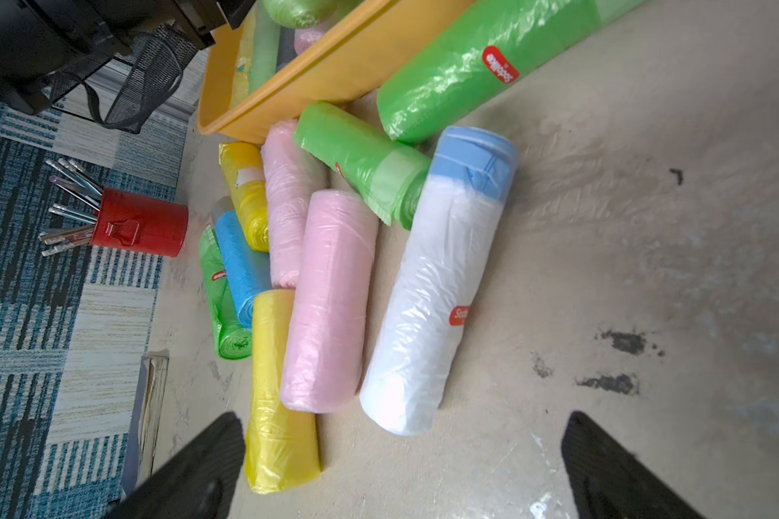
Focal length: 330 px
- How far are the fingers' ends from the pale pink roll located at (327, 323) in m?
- I estimate 0.130 m.
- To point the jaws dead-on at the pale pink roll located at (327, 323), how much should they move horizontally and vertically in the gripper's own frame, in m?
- The sideways and vertical offset from the gripper's axis to the pale pink roll located at (327, 323) is 0.050 m to the left and 0.050 m down.
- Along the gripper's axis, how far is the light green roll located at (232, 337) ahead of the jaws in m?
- About 0.180 m, forward only.
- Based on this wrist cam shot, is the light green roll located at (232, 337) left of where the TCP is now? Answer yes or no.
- yes
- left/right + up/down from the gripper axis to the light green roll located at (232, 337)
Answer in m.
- It's 0.161 m to the left and 0.123 m down.
